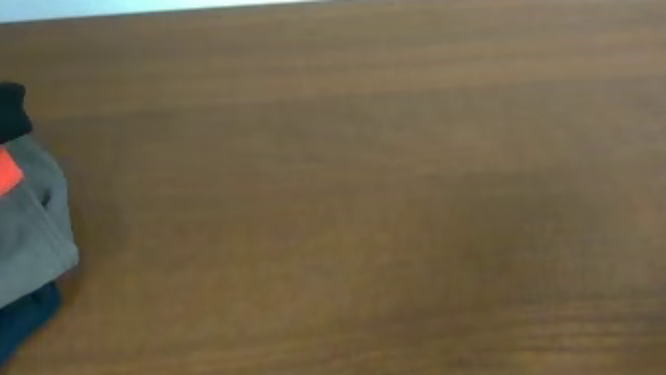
distance camera to the spot at <236, 18> (mm)	660
distance camera to the spot at <467, 368> (mm)	435
distance camera to the spot at <299, 101> (mm)	588
distance camera to the spot at <10, 324> (mm)	403
distance camera to the spot at <147, 184> (mm)	514
distance camera to the spot at <362, 190> (mm)	526
the spot at <593, 133> depth from viewpoint (mm)	585
